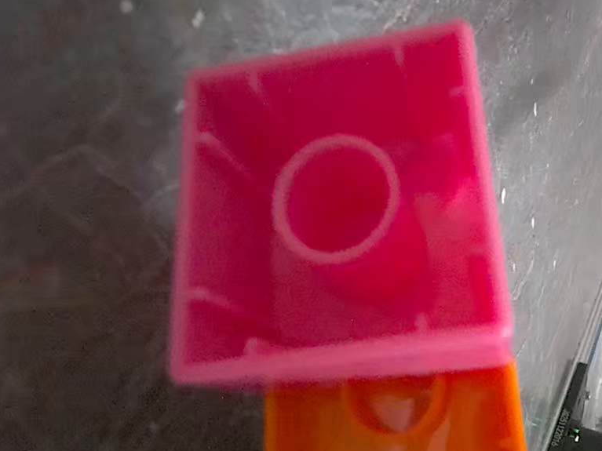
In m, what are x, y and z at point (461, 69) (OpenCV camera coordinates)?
(0.020, -0.018, 0.063)

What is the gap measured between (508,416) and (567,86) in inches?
10.34

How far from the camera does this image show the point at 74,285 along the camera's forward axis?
0.241 feet

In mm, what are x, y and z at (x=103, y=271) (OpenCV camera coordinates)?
(-24, 6, 76)

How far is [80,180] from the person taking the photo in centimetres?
7.3

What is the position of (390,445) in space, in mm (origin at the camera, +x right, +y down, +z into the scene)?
(12, 26, 66)

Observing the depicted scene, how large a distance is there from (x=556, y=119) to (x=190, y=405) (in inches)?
9.62

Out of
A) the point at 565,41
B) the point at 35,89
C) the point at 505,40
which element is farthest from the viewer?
the point at 565,41

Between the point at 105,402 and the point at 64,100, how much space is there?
0.119 ft

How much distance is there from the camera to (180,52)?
0.08 m

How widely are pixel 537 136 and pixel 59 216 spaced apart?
217 millimetres

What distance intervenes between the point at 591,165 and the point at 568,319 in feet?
0.40

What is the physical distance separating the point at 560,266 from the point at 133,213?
0.32 meters

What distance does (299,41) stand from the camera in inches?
3.91

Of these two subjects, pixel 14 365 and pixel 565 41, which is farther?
pixel 565 41

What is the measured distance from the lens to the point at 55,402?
74mm

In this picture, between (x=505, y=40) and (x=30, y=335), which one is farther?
(x=505, y=40)

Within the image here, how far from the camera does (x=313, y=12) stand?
0.10 meters

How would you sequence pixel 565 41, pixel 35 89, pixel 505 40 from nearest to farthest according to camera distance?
pixel 35 89
pixel 505 40
pixel 565 41

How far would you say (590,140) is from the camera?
358mm

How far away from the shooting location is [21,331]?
70 mm

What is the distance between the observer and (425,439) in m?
0.07
